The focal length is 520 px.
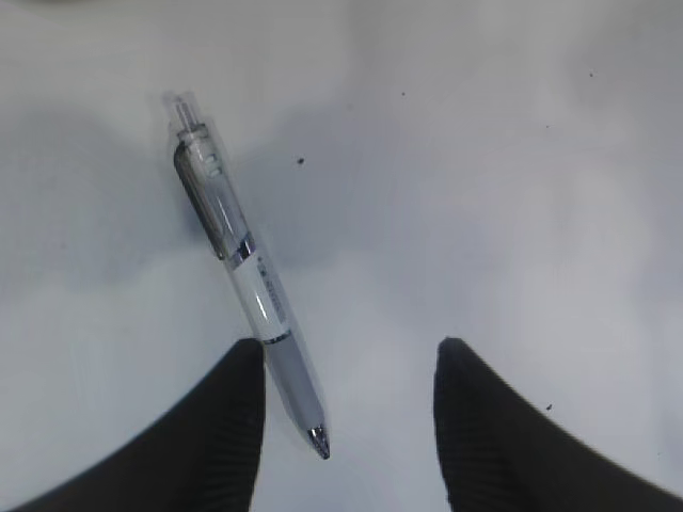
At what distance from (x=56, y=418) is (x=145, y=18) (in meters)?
0.14

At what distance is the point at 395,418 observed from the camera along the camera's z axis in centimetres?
22.7

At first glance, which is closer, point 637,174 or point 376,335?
point 376,335

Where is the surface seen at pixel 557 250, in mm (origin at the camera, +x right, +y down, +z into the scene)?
(103, 5, 254)

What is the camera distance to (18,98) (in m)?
0.17

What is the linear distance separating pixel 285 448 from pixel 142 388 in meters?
0.06

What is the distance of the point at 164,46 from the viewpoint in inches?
7.47

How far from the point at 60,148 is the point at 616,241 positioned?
25.1 cm

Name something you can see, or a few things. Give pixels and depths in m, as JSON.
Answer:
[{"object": "grey-and-white click pen", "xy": [250, 283], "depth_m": 0.195}, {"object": "white table", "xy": [512, 212], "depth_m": 0.244}]

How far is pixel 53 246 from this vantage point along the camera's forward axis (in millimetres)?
180

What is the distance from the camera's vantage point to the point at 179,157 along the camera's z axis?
0.19 metres

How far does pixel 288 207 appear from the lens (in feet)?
0.68

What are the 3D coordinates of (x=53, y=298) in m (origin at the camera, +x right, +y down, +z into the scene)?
(-0.098, 0.020, 0.180)

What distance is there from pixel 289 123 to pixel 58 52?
0.08 meters

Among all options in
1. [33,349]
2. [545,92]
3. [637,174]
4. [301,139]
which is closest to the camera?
[33,349]

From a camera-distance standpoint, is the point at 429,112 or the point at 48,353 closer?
the point at 48,353

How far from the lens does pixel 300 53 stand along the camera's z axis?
0.21 m

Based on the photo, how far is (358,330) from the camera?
219 millimetres
